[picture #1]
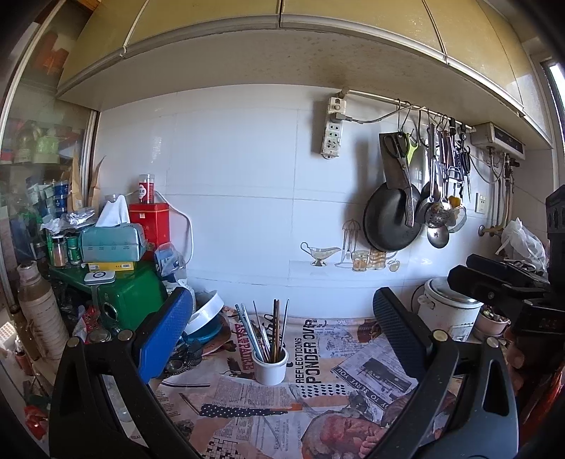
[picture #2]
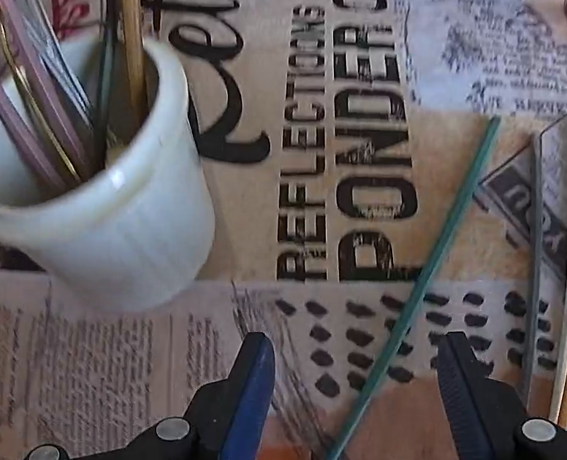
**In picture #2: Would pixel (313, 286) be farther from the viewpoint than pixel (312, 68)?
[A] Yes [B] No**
[B] No

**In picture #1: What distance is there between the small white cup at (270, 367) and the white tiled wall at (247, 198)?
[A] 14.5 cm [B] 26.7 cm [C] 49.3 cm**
[C] 49.3 cm

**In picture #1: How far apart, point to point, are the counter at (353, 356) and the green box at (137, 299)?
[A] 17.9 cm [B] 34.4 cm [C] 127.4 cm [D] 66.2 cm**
[D] 66.2 cm

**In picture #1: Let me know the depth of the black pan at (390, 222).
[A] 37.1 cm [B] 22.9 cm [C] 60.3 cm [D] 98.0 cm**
[C] 60.3 cm

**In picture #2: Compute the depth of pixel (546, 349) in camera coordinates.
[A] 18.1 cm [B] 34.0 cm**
[A] 18.1 cm

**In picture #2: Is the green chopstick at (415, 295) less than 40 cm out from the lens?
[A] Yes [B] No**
[A] Yes

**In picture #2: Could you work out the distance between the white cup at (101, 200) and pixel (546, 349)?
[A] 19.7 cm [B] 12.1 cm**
[A] 19.7 cm

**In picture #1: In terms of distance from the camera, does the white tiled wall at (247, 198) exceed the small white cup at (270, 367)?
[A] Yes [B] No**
[A] Yes

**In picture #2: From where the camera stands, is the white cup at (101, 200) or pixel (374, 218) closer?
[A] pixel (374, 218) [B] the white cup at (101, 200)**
[B] the white cup at (101, 200)

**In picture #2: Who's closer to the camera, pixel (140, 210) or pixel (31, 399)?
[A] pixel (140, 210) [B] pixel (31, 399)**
[A] pixel (140, 210)

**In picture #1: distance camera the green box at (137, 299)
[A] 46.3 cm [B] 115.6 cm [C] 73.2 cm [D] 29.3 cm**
[A] 46.3 cm

